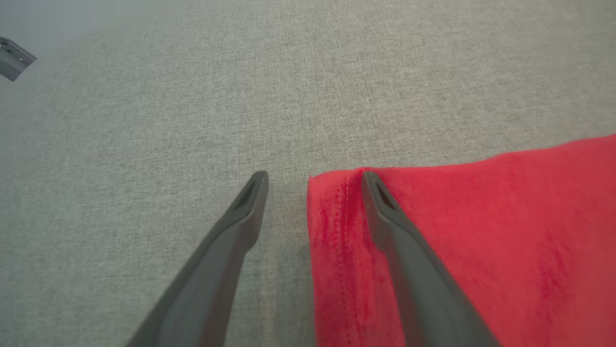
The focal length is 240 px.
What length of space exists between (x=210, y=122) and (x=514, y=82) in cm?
17.4

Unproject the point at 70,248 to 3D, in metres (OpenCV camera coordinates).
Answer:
(-0.129, 0.045, 0.122)

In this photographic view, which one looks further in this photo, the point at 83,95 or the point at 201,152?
the point at 83,95

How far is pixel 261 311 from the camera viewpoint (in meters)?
0.099

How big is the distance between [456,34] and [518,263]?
0.438ft

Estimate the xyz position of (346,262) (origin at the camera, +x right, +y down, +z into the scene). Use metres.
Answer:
(0.017, 0.042, 0.102)

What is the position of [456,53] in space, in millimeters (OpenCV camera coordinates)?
(90, -67, 138)

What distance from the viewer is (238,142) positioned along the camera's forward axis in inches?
5.16

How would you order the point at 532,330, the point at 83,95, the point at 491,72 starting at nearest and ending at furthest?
the point at 532,330 → the point at 491,72 → the point at 83,95

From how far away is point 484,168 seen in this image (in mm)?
109

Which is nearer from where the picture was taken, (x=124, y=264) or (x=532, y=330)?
(x=532, y=330)

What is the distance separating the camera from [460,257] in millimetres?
98

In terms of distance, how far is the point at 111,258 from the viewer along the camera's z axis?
11.6 centimetres

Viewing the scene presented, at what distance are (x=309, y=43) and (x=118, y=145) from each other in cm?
13.8

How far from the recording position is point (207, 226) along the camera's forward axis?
0.115 metres

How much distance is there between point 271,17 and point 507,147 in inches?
6.80

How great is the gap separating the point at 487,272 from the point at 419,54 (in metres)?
0.121

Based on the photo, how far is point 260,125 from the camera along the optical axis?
0.438ft

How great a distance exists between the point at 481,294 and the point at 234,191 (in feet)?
0.385

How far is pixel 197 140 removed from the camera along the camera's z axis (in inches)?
5.33

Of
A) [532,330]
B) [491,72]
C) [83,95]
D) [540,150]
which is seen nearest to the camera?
[532,330]

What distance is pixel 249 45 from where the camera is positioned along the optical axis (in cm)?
16.2

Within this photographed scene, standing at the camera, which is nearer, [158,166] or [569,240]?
[569,240]
